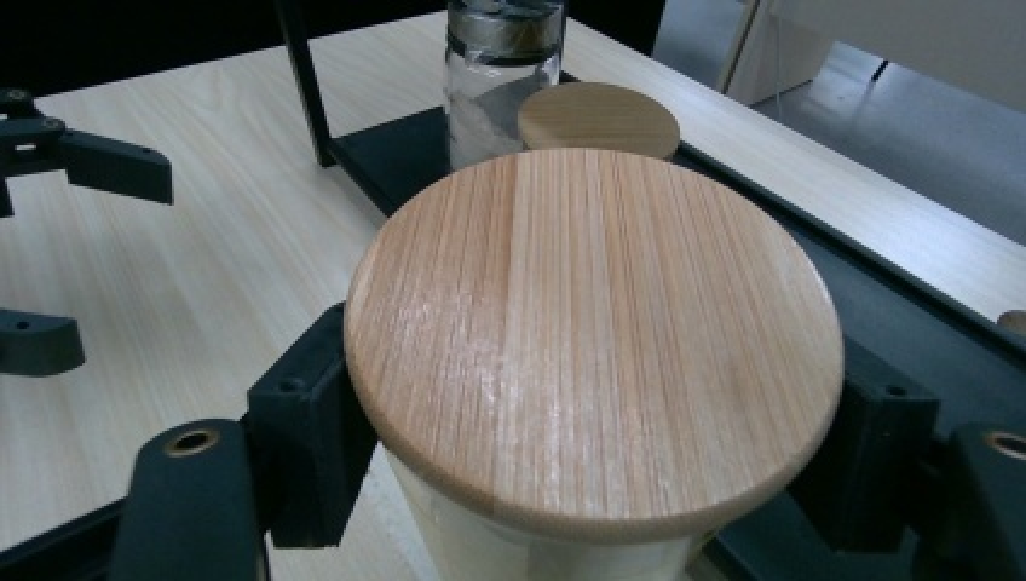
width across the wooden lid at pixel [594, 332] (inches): 2.6
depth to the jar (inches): 9.6
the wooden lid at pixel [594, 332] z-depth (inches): 2.8
